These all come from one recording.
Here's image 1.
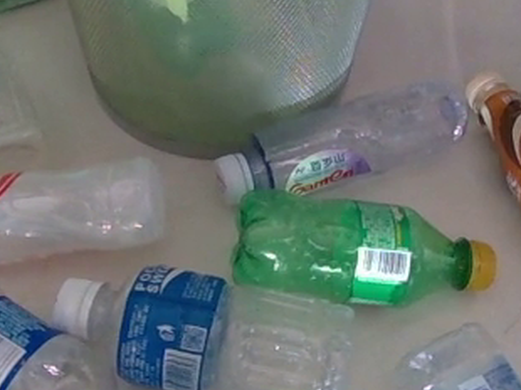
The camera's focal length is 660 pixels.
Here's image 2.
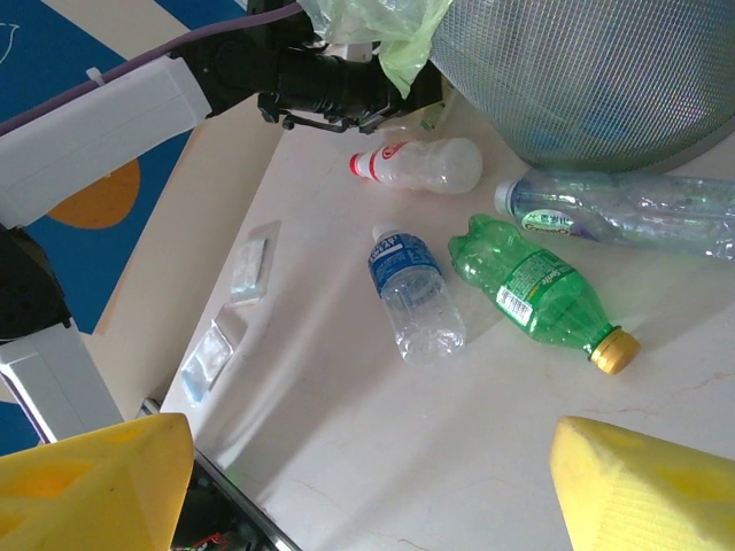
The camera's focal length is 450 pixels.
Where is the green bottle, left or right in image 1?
right
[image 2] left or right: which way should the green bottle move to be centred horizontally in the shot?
left
